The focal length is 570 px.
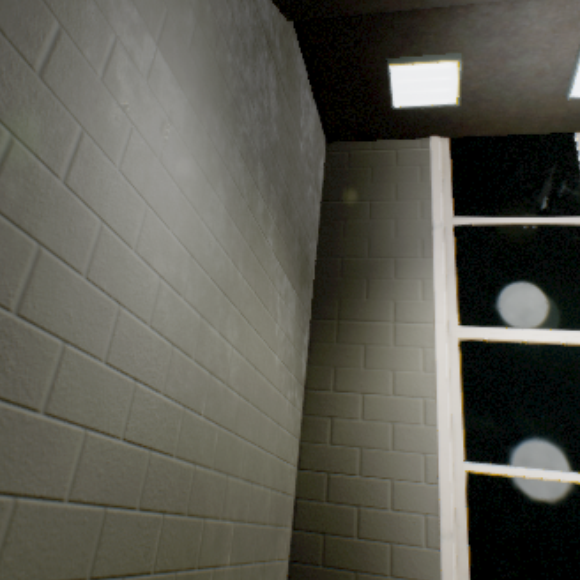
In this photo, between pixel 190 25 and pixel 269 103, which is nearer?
pixel 190 25

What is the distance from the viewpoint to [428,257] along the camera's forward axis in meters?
4.28

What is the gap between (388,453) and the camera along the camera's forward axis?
388 centimetres

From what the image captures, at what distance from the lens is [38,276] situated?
1302 millimetres

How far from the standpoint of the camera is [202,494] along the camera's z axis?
93.1 inches

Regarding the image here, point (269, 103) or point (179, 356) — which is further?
point (269, 103)

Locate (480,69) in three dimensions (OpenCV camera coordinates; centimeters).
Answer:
(135, -157, 382)

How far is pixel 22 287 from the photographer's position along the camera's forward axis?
1.25 metres

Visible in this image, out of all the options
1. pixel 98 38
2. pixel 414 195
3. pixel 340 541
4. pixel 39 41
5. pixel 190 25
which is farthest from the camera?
pixel 414 195

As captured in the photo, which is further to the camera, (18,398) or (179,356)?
(179,356)

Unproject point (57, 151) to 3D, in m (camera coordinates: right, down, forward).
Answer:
(-0.56, -0.34, 1.32)

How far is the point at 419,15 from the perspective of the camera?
11.2 feet

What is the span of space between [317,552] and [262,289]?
5.70 feet

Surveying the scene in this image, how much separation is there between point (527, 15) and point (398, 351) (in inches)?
93.4

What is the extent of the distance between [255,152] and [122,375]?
5.01 ft

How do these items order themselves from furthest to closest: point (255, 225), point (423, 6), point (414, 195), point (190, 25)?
point (414, 195) → point (423, 6) → point (255, 225) → point (190, 25)

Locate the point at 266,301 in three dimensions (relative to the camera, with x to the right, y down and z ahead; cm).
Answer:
(-13, 4, 314)

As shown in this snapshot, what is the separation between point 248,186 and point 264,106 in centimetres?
54

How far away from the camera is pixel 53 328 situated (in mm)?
1376

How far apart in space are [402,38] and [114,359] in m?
3.01

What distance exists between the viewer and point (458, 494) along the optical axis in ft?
12.7

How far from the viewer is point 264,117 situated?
9.83ft

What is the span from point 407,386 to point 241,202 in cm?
196
